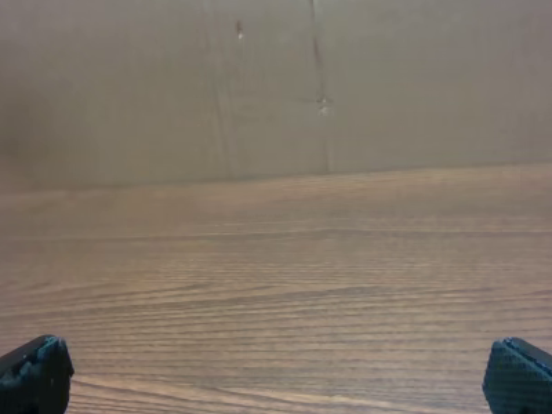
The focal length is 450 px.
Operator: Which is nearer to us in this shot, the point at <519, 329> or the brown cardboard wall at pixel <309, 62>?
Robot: the point at <519, 329>
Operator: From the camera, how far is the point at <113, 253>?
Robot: 534 millimeters
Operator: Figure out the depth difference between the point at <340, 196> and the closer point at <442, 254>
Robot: 146 millimeters
